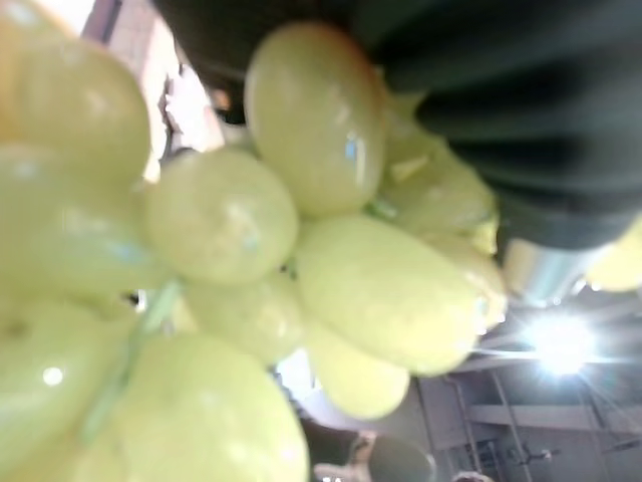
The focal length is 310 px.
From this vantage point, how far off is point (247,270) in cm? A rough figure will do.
Close to 7cm.
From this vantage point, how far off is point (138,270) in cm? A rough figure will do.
6cm or so.
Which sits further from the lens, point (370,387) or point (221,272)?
Point (370,387).
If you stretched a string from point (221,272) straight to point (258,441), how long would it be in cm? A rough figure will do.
~4cm
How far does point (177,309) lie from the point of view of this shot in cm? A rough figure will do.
About 8cm from the camera.
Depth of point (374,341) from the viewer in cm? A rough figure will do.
The depth is 7cm.
